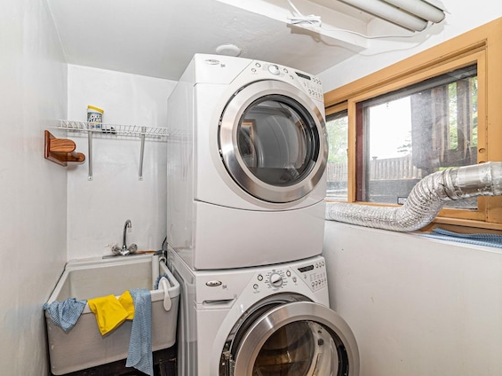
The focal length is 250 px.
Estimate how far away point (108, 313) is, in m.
1.255
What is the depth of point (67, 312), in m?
1.187
